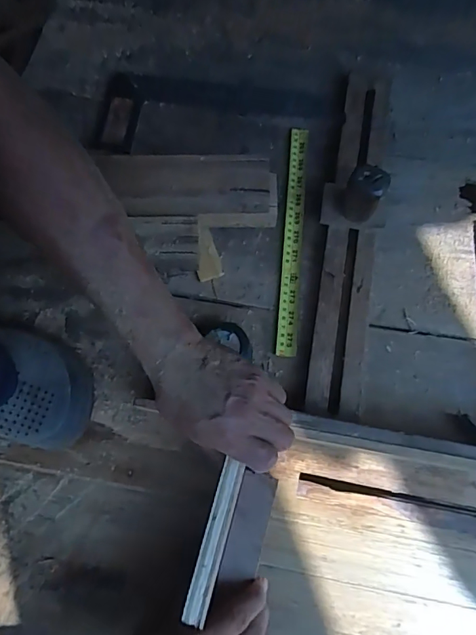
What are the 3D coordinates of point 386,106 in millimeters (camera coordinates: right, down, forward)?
(199, -283, 606)

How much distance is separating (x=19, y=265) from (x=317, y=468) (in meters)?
0.408

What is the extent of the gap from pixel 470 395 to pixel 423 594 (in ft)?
0.655

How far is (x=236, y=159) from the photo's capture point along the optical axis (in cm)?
47.8

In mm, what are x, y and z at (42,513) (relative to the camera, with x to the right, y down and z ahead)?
(-197, 197, 455)

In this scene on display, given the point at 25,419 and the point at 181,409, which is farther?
the point at 25,419

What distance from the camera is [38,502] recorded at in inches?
18.08

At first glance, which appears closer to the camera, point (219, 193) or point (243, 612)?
point (243, 612)

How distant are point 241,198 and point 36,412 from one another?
294 millimetres

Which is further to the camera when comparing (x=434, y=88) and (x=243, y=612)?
(x=434, y=88)

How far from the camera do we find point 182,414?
37.0cm

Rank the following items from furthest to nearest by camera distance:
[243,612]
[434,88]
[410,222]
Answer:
1. [434,88]
2. [410,222]
3. [243,612]

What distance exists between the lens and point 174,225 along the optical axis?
1.591 feet

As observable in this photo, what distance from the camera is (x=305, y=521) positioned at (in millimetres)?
451

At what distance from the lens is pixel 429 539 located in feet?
1.460

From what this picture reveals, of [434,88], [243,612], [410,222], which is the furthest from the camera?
[434,88]

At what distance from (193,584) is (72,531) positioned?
162 mm

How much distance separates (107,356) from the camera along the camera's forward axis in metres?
0.507

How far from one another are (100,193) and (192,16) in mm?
488

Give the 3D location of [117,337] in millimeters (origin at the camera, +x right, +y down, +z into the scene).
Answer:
(-138, 23, 515)

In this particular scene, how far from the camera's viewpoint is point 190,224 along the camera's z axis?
1.593 feet

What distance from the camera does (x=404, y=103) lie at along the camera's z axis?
60.9cm

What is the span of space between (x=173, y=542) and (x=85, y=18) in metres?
0.746
